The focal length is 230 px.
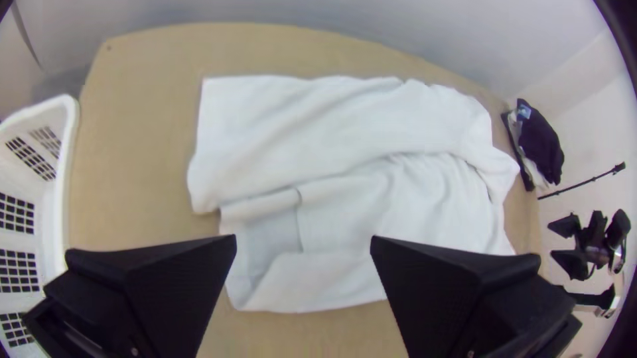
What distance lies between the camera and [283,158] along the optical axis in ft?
0.758

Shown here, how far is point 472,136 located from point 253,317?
0.458 m

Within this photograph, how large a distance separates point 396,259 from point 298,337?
0.616 feet

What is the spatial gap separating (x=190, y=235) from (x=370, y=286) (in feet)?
0.663

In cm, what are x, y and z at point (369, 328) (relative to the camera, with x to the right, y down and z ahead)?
(8.2, 17.7, 22.9)

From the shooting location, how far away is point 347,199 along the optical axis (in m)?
0.248

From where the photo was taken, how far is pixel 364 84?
27.9 centimetres

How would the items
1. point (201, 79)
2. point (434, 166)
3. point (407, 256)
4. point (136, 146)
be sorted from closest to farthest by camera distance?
point (407, 256) < point (136, 146) < point (201, 79) < point (434, 166)

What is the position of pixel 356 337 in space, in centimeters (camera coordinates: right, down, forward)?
(6.4, 18.4, 22.2)

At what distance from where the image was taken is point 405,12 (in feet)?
1.304

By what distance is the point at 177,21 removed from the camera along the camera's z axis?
346 mm

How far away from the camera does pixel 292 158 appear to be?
0.767 ft

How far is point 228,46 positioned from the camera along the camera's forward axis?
0.273 metres

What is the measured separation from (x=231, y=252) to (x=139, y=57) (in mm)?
322

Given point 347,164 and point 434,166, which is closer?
point 347,164

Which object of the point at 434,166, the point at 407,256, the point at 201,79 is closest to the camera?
the point at 407,256

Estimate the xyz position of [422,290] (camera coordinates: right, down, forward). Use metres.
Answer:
(0.040, 0.036, 0.063)

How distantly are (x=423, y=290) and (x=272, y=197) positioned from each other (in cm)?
18.3

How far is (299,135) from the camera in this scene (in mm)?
248

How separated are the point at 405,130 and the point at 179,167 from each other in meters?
0.287

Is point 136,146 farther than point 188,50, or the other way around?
point 188,50

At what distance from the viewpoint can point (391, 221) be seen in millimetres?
262

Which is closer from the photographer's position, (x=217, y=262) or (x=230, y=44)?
(x=217, y=262)
